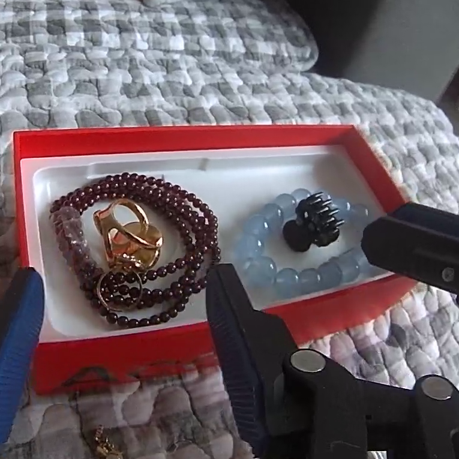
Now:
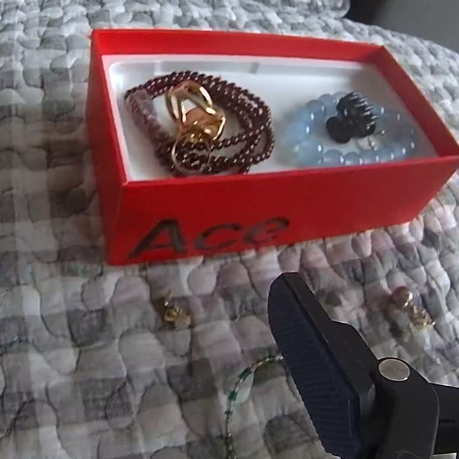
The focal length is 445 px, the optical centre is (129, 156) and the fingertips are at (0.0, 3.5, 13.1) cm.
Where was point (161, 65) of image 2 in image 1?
[95, 168]
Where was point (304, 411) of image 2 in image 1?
out of view
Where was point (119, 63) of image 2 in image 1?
[46, 169]
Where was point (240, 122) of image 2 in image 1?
[182, 237]
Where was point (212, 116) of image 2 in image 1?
[144, 245]
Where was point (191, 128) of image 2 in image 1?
[120, 260]
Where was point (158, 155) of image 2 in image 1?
[83, 288]
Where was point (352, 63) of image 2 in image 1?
[317, 147]
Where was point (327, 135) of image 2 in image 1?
[283, 245]
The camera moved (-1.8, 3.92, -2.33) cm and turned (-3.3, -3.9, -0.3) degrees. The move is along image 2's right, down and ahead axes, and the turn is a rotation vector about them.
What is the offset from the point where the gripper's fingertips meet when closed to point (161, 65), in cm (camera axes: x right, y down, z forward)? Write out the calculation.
In image 1: (95, 168)
Lens distortion: small
With the camera's turn undone = (95, 168) rotated by (3.3, 3.9, 0.3) degrees = (125, 142)
Disparity in y = 142 - 65 = 77 px
Pixels from centre = 142 - 156 = -14 px
Depth = (focal length * move down - pixels from centre * move ahead) / disparity = (445 * 3.92 - (-14) * (-2.33)) / 77 = (1744.4 - 32.62) / 77 = 1711.78 / 77 = 22.2 cm
Right of the camera = (x - centre x) * depth / focal length = (161 - 129) * 22.2 / 445 = 1.6 cm
Down from the camera = (y - centre y) * depth / focal length = (65 - 156) * 22.2 / 445 = -4.5 cm
Offset = (right, down, depth) - fingertips = (1.6, -4.5, 22.2) - (0.0, 3.5, 13.1) = (1.6, -8.0, 9.1) cm
Between the fingers? no
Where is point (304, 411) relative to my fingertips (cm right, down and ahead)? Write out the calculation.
In image 1: out of view, so can't triangulate
Depth by eye: about 14.9 cm
Right of the camera: about 7.1 cm
Down from the camera: about 10.4 cm
Offset = (right, down, depth) - fingertips = (7.1, 10.4, 14.9) - (0.0, 3.5, 13.1) = (7.1, 6.9, 1.8) cm
Between the fingers? no
